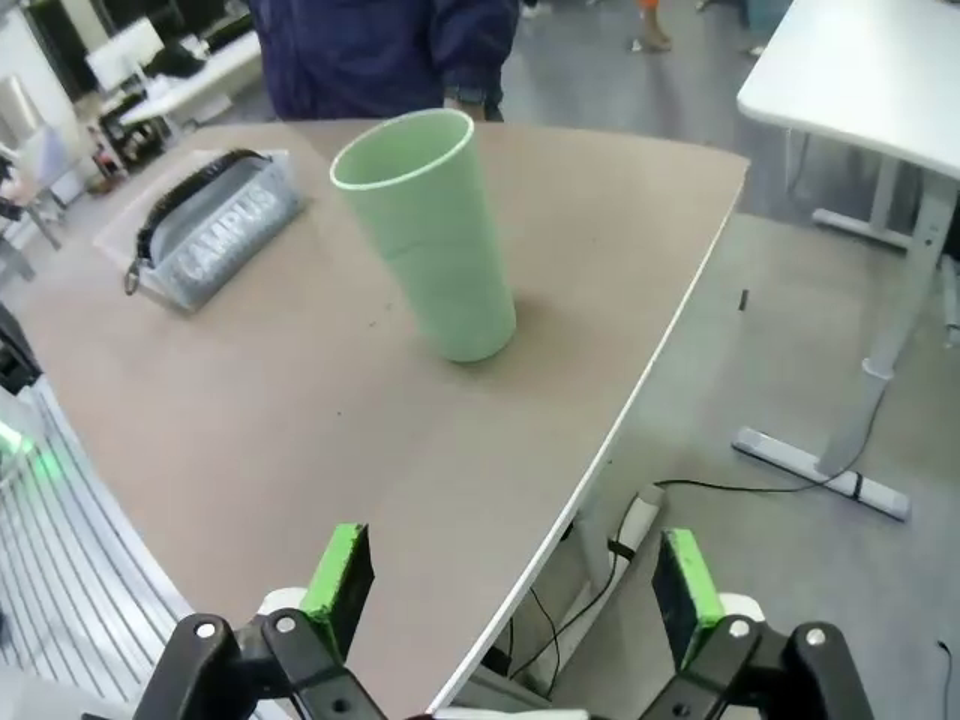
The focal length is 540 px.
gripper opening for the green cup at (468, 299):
7.1cm
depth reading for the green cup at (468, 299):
33.9cm
